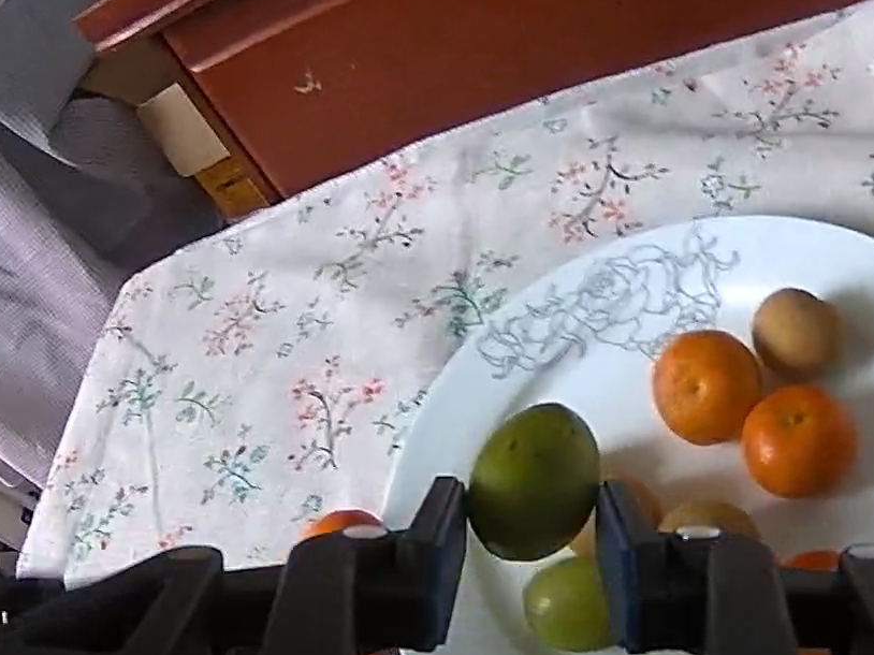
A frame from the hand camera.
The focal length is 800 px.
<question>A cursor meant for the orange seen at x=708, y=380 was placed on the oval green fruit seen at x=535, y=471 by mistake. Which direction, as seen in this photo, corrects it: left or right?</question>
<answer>right</answer>
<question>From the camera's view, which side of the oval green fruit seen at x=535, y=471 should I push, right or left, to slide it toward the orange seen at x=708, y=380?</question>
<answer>left</answer>
